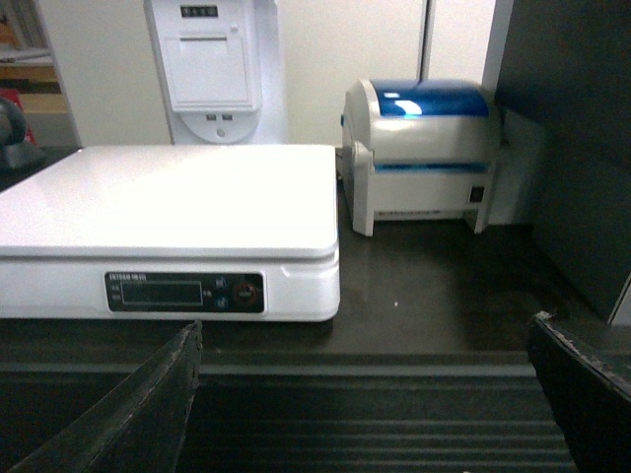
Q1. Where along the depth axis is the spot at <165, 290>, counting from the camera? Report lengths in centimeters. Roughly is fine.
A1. 33 centimeters.

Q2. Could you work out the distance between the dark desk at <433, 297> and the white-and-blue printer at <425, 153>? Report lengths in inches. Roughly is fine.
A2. 6 inches.

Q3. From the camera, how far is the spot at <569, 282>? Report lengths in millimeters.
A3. 425 millimeters.

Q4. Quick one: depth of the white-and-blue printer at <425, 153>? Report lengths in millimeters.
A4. 454 millimeters.

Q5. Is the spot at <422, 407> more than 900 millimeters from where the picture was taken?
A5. No.

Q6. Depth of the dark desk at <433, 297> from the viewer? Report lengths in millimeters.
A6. 406 millimeters.

